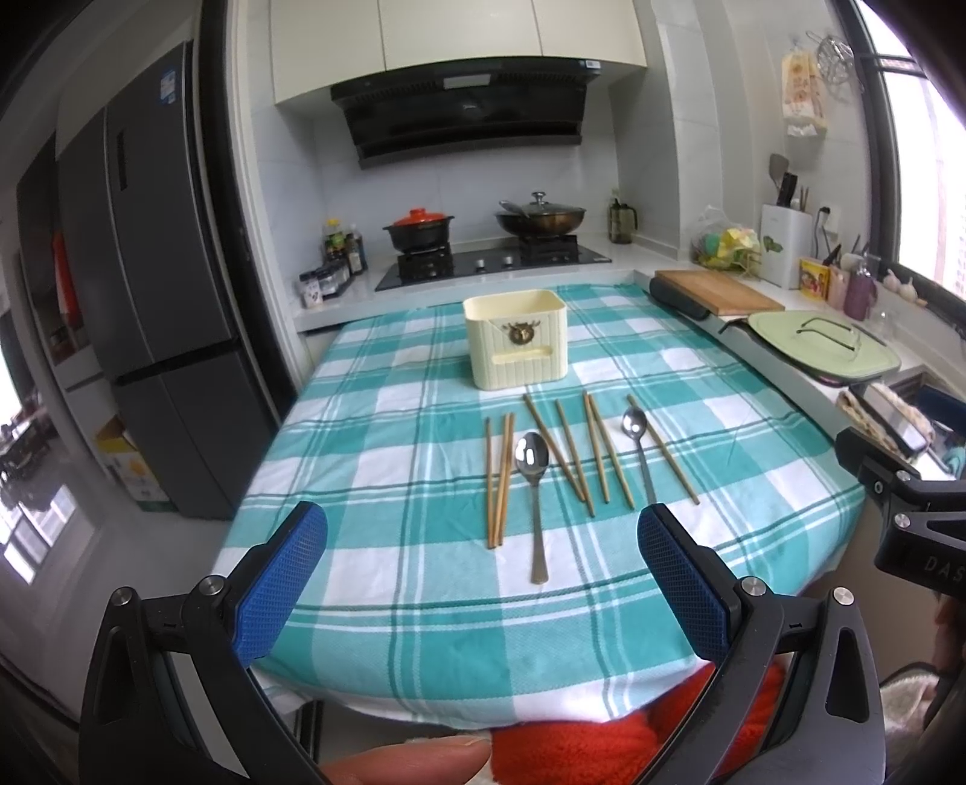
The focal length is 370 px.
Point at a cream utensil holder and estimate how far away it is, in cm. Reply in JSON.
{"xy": [518, 331], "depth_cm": 56.0}
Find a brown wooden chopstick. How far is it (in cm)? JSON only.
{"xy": [558, 456], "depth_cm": 45.2}
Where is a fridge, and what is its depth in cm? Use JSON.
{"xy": [179, 366], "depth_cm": 95.8}
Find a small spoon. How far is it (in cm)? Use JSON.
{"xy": [635, 421], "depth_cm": 47.5}
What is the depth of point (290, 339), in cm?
96.7
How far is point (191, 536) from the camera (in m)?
1.263
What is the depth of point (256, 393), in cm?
102.7
